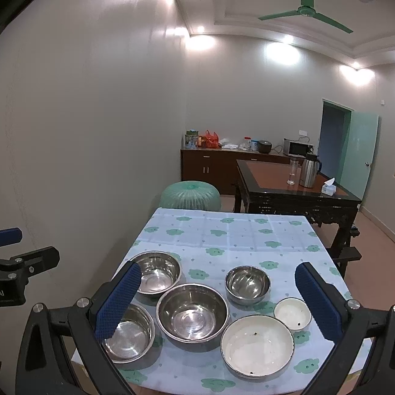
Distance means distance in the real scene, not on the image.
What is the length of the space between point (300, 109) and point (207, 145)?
6.234 ft

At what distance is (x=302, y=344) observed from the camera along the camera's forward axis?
11.51 inches

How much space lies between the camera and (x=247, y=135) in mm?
3107

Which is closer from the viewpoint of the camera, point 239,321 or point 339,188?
point 239,321

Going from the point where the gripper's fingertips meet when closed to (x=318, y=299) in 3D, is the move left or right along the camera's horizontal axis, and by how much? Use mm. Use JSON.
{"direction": "right", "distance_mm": 47}

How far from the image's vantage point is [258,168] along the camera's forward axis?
66.03 inches

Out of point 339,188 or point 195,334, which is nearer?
point 195,334

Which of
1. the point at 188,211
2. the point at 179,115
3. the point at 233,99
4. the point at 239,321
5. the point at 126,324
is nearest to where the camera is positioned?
the point at 239,321

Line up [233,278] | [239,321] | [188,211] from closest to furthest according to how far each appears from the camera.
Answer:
[239,321], [233,278], [188,211]

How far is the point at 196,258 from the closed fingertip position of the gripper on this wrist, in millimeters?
532

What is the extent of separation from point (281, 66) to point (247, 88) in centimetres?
85.3

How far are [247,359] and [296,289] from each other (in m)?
0.28

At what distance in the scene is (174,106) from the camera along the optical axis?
2.25 metres

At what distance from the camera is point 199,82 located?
2830 millimetres

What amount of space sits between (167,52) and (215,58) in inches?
60.58

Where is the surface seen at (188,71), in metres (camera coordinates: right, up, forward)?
(-0.214, 2.235, 2.764)

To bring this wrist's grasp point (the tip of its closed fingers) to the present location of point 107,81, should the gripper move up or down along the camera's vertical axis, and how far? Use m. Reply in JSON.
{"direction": "up", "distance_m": 0.662}

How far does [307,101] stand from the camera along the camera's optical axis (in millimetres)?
2713

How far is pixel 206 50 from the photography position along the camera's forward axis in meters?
2.59

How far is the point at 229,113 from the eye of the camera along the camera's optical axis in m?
3.00

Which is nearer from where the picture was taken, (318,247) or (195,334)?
(195,334)

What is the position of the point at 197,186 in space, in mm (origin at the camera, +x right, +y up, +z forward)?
(1, 95, 1697)

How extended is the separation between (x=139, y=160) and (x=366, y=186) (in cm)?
375.9

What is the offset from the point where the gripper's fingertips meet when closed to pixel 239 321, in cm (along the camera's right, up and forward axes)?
(7.2, -23.2, 21.5)

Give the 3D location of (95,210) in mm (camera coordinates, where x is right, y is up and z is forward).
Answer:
(-510, -58, 828)

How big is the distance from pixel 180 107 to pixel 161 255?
8.206 feet

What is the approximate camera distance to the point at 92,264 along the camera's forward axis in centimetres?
76.4
